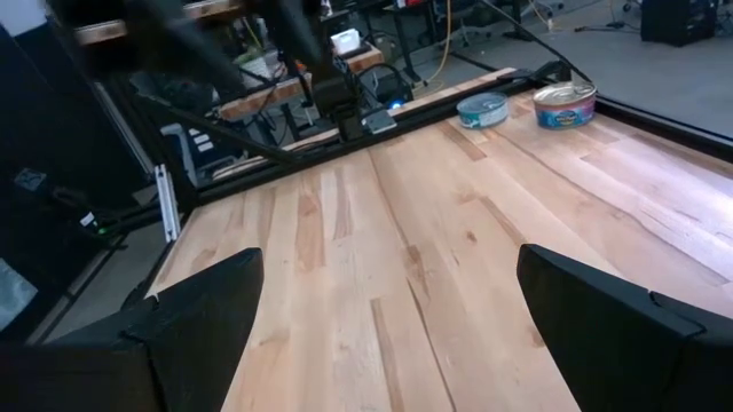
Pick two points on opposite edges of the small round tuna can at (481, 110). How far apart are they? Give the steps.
Physical span ≈ 7.9 cm
Opposite edges: (460, 116), (506, 104)
Apparent span = √((506 - 460)² + (116 - 104)²) = 48 px
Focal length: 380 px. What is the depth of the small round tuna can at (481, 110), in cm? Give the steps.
Distance = focal length × physical span / apparent span = 380 × 7.9 / 48 = 62.5 cm
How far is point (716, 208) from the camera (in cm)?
34.5
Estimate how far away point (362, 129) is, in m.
0.748
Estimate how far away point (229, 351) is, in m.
0.086
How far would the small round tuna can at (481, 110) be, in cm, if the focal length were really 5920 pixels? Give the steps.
Distance = focal length × physical span / apparent span = 5920 × 7.9 / 48 = 974.3 cm
